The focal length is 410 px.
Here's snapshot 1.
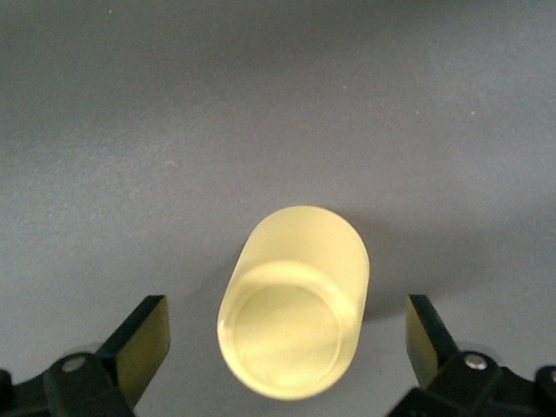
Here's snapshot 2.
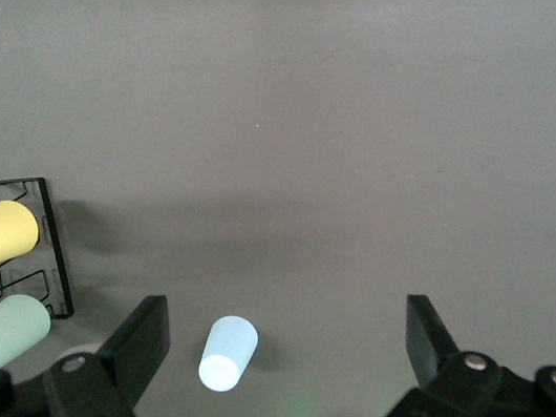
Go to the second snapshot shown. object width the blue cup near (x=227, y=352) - 7 centimeters
